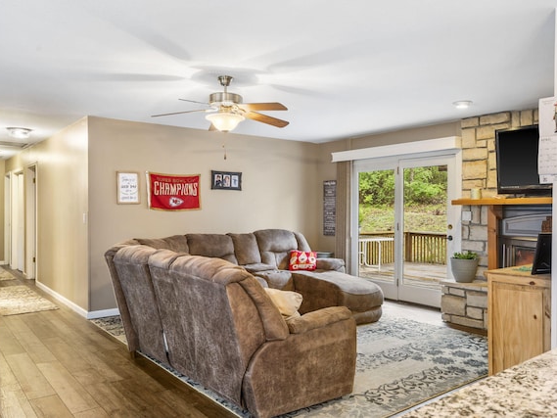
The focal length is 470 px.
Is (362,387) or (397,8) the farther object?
(362,387)

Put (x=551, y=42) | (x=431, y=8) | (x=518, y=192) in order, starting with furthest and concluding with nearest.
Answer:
1. (x=518, y=192)
2. (x=551, y=42)
3. (x=431, y=8)

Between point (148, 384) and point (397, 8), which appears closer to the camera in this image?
point (397, 8)

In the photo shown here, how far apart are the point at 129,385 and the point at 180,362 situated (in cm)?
39

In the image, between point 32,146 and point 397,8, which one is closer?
point 397,8

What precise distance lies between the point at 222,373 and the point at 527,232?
3.45 m

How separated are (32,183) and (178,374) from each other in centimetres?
589

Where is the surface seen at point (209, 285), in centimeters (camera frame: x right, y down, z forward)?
(-38, 42, 260)

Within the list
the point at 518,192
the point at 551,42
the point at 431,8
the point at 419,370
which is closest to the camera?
the point at 431,8

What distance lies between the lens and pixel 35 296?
21.5 feet

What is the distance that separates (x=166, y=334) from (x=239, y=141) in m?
3.71

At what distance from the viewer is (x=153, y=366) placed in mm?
3639

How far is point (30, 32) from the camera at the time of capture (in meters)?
2.86

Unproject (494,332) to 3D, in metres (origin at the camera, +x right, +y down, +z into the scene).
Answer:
(1.33, 0.76, 2.85)

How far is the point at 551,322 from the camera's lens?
242 cm

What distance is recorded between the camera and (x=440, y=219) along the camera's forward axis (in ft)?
18.7

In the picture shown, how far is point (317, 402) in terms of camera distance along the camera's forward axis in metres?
2.83

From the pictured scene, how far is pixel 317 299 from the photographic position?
5.07 m

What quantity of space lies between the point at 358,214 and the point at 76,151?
12.7 feet

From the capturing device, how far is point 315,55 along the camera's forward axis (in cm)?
328

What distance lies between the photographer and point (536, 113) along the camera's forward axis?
15.5ft

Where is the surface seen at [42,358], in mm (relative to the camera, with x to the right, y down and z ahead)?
(-1957, 1243, 3909)

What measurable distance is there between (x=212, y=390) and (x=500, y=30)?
282 centimetres
